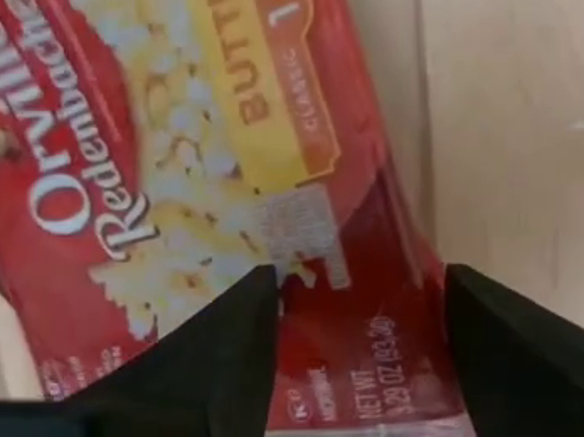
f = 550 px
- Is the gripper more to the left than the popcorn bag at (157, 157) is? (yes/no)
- No.
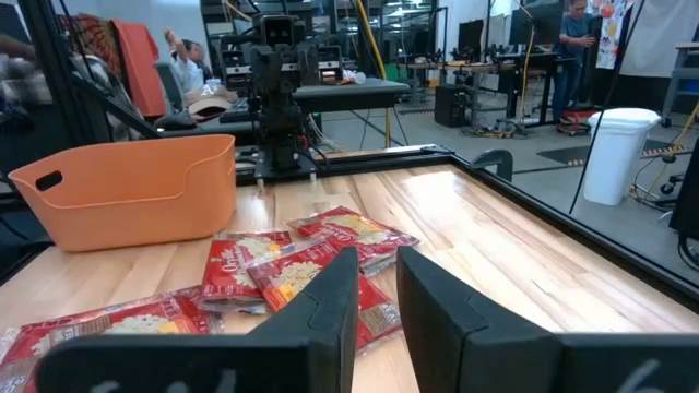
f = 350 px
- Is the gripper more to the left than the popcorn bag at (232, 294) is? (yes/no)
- No.
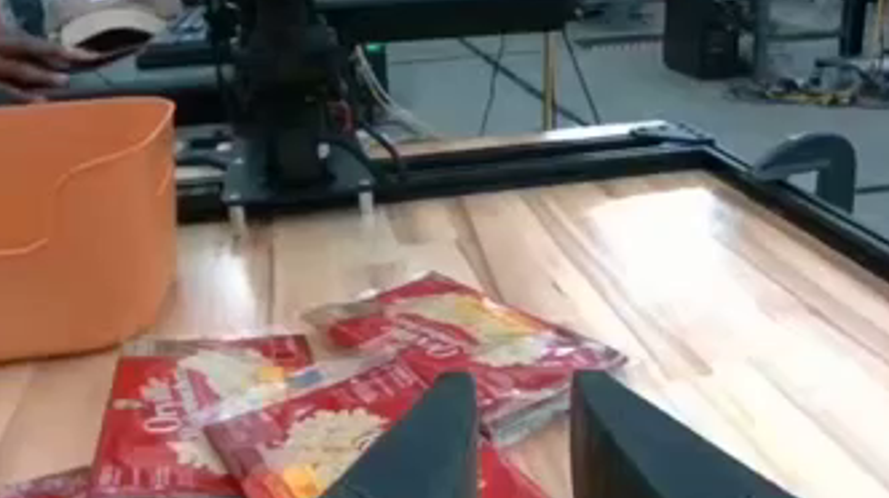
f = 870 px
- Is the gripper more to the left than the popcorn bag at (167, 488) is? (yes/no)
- No.
